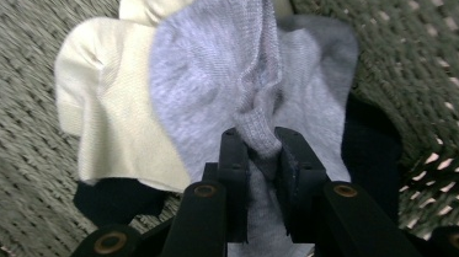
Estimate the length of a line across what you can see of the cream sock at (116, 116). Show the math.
Physical size ≈ 9.2 cm
Edges: (93, 18), (131, 178)
Size in the image = √((131 - 93)² + (178 - 18)²) = 164 px
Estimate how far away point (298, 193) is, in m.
0.077
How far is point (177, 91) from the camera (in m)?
0.109
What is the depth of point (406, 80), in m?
0.138
